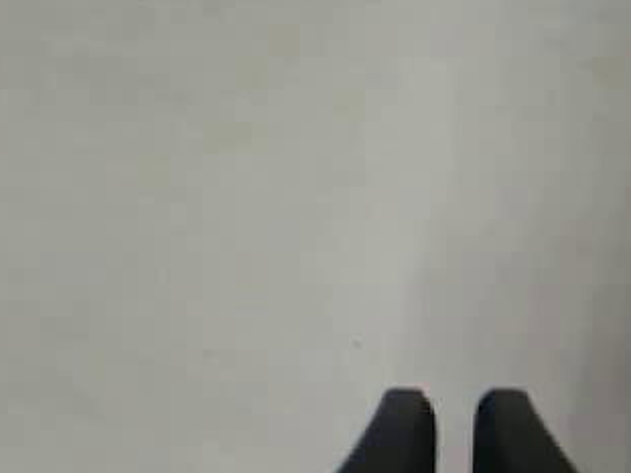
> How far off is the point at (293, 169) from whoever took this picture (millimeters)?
225 mm
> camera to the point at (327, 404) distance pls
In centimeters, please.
22.5 cm
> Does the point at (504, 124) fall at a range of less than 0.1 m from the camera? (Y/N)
N
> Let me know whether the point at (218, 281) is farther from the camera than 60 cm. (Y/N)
N
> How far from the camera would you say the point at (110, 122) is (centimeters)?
23.9 cm
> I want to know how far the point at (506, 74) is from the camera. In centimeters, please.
20.8 cm
